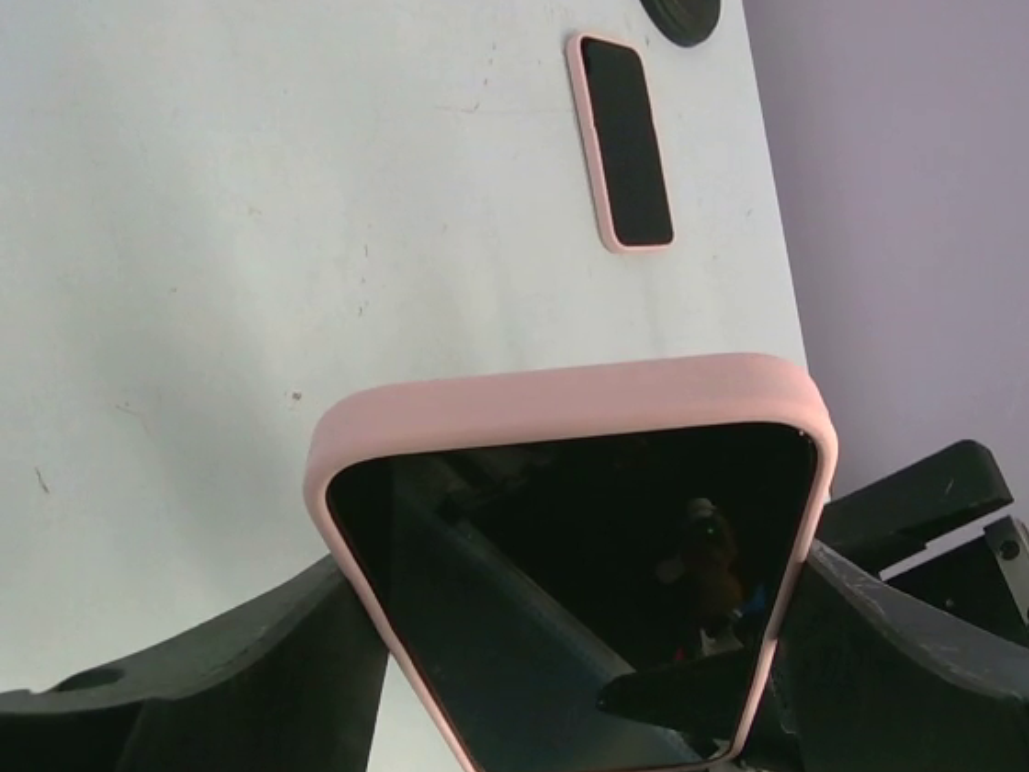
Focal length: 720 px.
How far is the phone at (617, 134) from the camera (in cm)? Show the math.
Actual span ≈ 15.0 cm
Edges: (600, 36), (639, 250)
Span in the image = √((639 - 600)² + (250 - 36)²) = 218 px
Depth = focal length · actual span / span in the image = 720 · 15.0 / 218 = 49.5 cm
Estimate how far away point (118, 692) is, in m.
0.071
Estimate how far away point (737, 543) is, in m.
0.118
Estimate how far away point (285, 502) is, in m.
0.333
